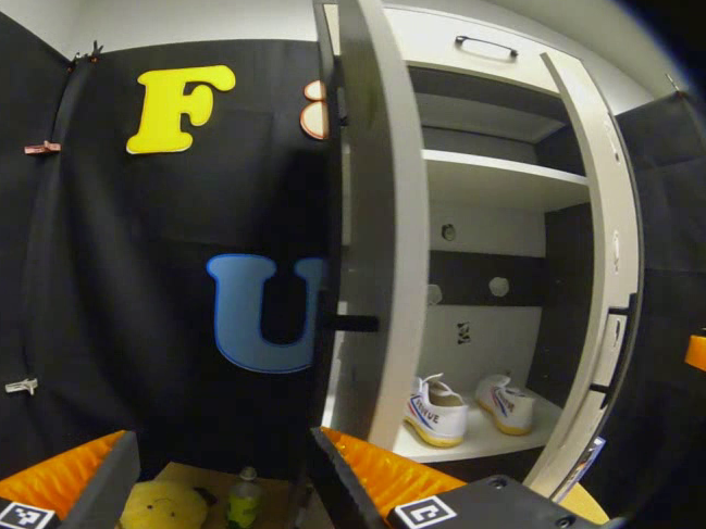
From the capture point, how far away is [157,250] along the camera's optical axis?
0.743 meters

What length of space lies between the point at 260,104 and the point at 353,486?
3.008 feet

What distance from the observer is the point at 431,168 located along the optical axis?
50.7 centimetres

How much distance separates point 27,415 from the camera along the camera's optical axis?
513 millimetres

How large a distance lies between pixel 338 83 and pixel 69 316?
0.837m

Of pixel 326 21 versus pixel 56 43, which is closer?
pixel 326 21

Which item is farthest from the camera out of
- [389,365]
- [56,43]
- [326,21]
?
[56,43]

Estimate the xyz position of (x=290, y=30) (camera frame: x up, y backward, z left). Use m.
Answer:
(0.790, -0.820, 0.099)

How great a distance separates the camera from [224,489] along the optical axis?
25.17 inches

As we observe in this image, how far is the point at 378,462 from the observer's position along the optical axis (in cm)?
11.6

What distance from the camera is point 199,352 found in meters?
0.757

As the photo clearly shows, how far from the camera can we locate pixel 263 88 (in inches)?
31.44

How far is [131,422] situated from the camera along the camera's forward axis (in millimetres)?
708

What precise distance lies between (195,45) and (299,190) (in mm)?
618

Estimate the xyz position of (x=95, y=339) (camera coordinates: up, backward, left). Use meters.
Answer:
(-0.222, -0.673, 0.626)

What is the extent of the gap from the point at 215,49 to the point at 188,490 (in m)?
1.278

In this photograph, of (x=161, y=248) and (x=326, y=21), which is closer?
(x=326, y=21)
